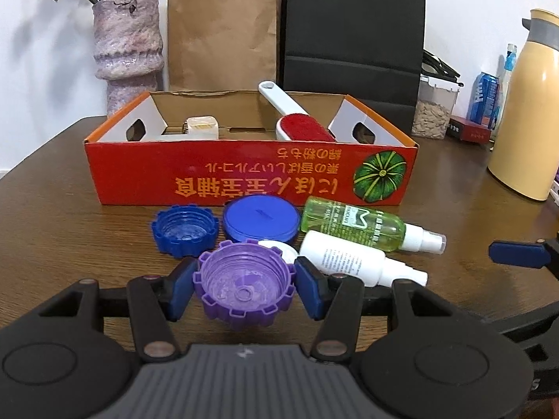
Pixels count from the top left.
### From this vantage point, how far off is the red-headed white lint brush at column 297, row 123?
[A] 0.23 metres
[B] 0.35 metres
[B]

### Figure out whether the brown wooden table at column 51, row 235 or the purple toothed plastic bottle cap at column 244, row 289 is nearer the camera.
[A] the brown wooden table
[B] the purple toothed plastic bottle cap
[B]

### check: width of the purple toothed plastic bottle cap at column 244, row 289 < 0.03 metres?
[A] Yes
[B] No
[B]

